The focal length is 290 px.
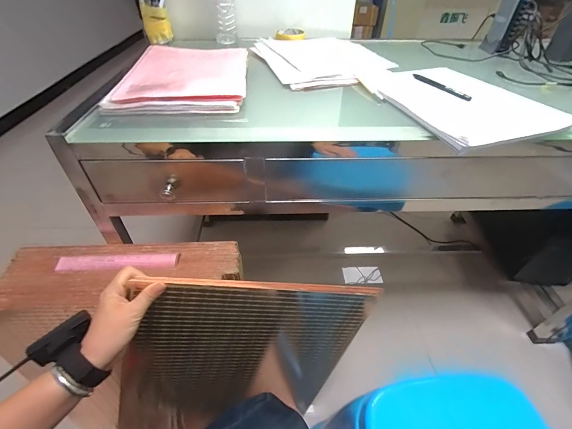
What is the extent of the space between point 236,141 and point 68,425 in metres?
0.918

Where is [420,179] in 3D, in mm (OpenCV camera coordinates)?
(231, -61, 499)

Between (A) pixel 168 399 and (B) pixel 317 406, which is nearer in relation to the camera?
(A) pixel 168 399

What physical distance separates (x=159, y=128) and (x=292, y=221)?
97.9 centimetres

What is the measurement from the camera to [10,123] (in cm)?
180.5

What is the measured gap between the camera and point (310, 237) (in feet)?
4.159

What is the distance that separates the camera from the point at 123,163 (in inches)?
17.98

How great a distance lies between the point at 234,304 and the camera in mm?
462

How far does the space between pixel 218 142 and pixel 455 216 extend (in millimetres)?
1326

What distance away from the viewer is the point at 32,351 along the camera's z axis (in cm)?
35.6

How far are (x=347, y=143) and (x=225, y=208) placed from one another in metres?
0.242

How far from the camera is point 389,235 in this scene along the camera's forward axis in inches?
49.23

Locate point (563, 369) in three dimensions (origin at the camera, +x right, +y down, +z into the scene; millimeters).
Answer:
(863, 482, 906)

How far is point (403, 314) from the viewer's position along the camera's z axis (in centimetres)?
103.3

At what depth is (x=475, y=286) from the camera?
44.56 inches

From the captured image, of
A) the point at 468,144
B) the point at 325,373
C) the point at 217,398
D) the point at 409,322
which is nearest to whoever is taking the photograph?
the point at 468,144

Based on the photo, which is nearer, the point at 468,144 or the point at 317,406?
the point at 468,144

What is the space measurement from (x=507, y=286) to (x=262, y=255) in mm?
945

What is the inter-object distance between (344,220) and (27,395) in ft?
3.952

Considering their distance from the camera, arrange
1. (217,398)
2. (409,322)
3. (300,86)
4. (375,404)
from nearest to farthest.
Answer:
(375,404)
(300,86)
(217,398)
(409,322)

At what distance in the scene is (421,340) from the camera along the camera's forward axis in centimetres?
93.0

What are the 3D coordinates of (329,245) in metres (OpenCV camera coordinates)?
(0.182, 0.130, 1.217)

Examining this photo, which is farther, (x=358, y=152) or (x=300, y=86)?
(x=300, y=86)
